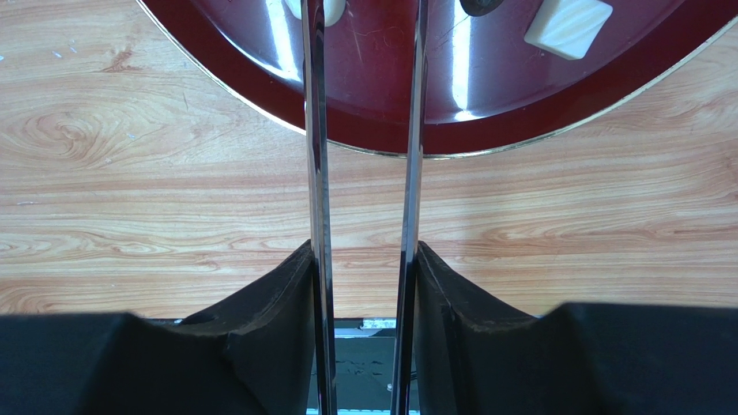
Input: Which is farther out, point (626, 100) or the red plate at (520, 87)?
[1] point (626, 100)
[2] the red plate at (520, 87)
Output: [2]
